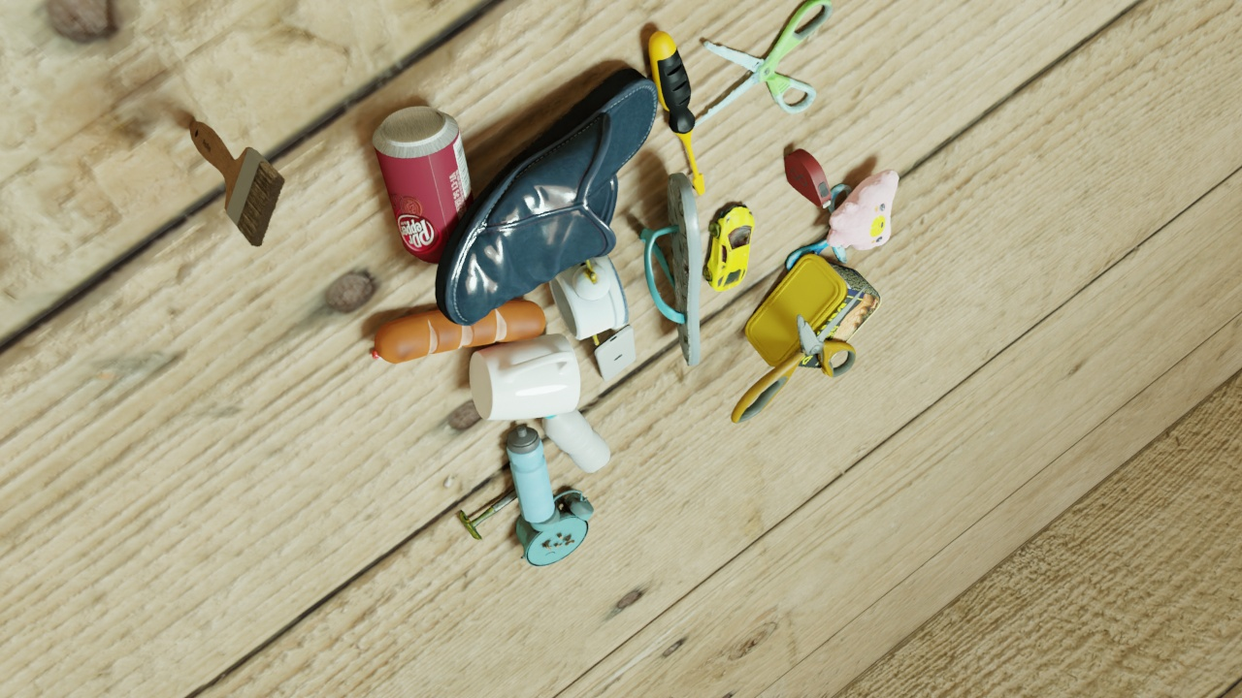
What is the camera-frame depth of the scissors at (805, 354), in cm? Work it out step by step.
Edge pixels: (732, 421), (863, 292)
True span across the line of sight ≈ 21.7 cm
Span in the image = √((863 − 732)² + (421 − 292)²) = 184 px
Focal length ≈ 890 px
Distance = focal length × true span ÷ span in the image = 890 × 21.7 ÷ 184 = 105.0 cm
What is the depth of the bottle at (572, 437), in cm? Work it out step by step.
Edge pixels: (552, 415), (603, 466)
True span across the line of sight ≈ 8.2 cm
Span in the image = √((603 − 552)² + (466 − 415)²) = 72 px
Distance = focal length × true span ÷ span in the image = 890 × 8.2 ÷ 72 = 101.4 cm
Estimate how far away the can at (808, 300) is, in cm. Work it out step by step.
Edge pixels: (764, 360), (855, 270)
True span across the line of sight ≈ 15.7 cm
Span in the image = √((855 − 764)² + (360 − 270)²) = 128 px
Distance = focal length × true span ÷ span in the image = 890 × 15.7 ÷ 128 = 109.2 cm
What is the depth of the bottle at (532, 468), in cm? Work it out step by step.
Edge pixels: (519, 425), (541, 523)
True span across the line of sight ≈ 11.3 cm
Span in the image = √((541 − 519)² + (523 − 425)²) = 100 px
Distance = focal length × true span ÷ span in the image = 890 × 11.3 ÷ 100 = 100.6 cm
